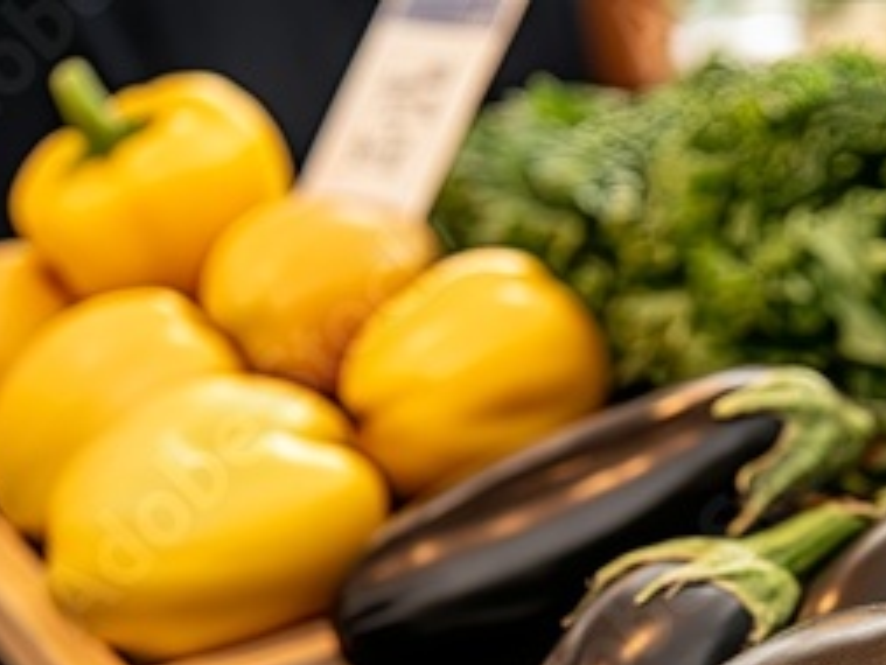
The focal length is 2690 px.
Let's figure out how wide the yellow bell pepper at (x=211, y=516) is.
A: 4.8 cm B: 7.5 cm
B
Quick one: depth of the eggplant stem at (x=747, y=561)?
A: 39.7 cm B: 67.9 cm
B
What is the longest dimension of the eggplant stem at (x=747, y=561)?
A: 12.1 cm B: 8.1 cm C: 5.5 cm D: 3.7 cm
B
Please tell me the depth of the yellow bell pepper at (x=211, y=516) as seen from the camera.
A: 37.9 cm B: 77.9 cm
B
